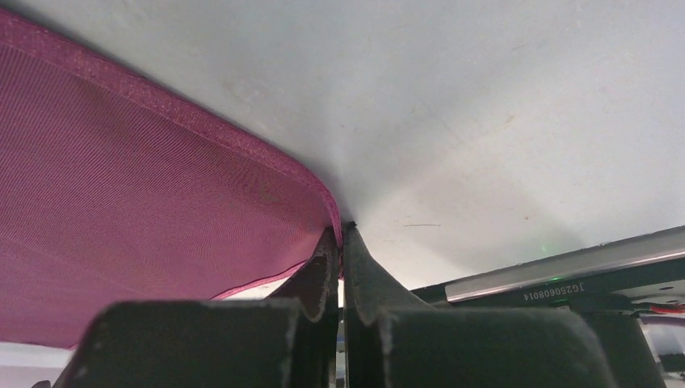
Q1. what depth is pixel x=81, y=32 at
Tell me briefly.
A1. The estimated depth of pixel x=81, y=32 from the camera is 0.068 m.

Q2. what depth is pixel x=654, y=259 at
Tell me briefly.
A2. The estimated depth of pixel x=654, y=259 from the camera is 0.176 m.

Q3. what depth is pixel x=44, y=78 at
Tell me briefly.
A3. The estimated depth of pixel x=44, y=78 from the camera is 0.076 m.

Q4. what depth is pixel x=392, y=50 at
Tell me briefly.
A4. The estimated depth of pixel x=392, y=50 from the camera is 0.073 m.

